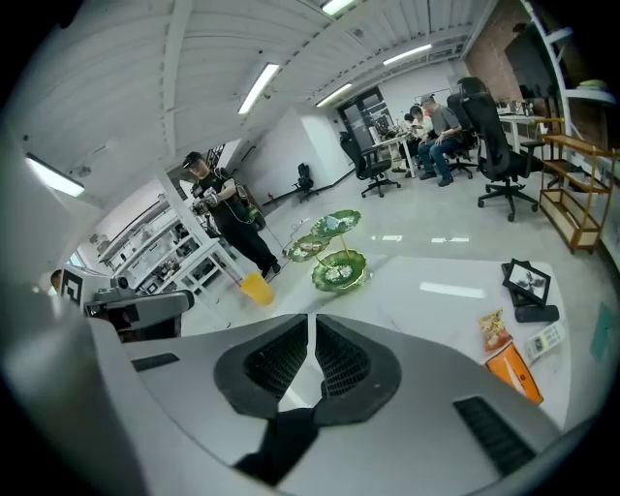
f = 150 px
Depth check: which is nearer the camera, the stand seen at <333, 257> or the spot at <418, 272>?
The spot at <418, 272>
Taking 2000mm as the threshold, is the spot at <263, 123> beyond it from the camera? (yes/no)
Yes
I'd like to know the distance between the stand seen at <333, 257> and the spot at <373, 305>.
316mm
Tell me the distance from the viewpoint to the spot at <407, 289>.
422mm
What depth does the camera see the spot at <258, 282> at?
1299mm
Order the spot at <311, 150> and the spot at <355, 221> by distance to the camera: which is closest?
The spot at <355, 221>
